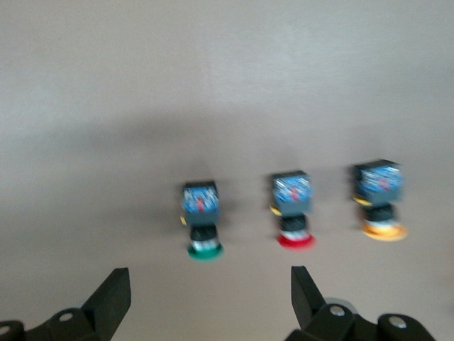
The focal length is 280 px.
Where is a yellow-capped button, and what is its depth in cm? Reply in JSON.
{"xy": [381, 199], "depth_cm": 26.8}
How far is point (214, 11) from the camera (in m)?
0.249
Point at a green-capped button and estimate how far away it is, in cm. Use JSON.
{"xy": [202, 220], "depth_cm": 26.9}
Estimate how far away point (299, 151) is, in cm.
28.4
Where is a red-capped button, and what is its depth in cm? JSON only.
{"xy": [293, 209], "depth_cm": 27.0}
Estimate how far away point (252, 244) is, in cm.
31.2
